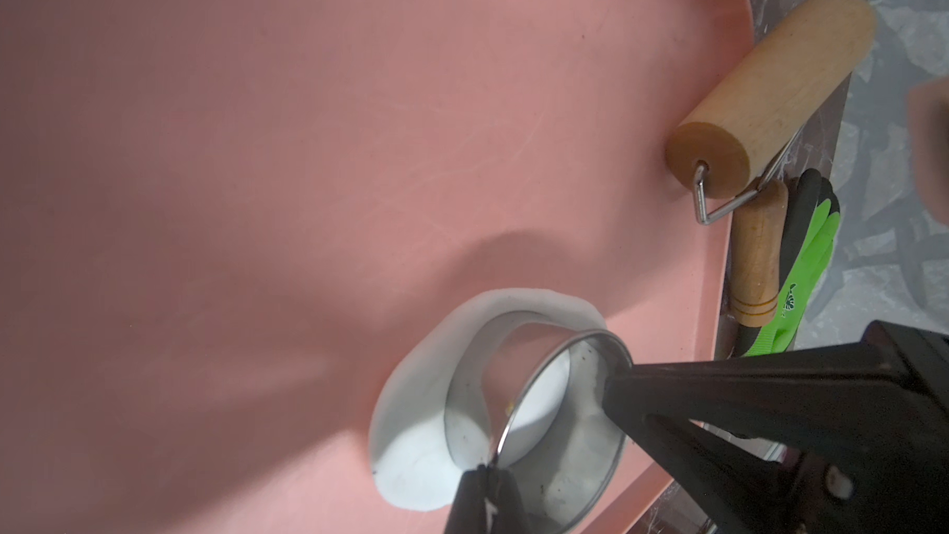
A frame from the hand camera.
Give the two-axis move, ignoring depth, that centers the gripper on the tan wooden roller at pixel x=752, y=113. Report lengths in mm. Leave out the unit. Count right and down as positive. (+111, -83)
40 millimeters forward along the gripper axis — would that still leave it short of the tan wooden roller at pixel x=752, y=113? True or false? True.
